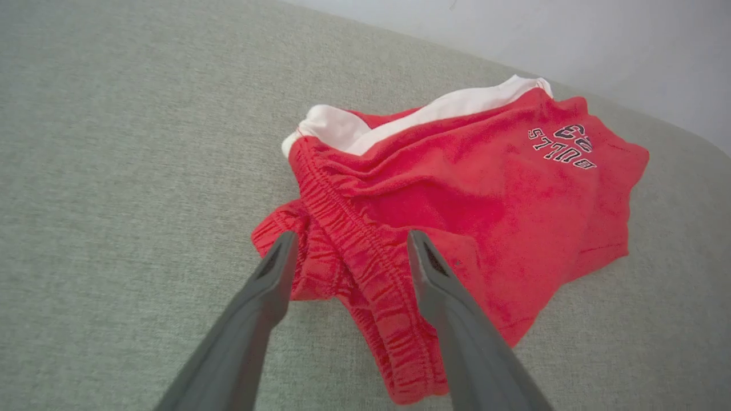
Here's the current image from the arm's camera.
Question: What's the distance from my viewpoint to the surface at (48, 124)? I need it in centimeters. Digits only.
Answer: 15.8

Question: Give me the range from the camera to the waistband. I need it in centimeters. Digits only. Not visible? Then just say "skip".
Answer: 12.3

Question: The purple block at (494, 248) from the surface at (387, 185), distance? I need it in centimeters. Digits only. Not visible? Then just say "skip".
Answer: skip

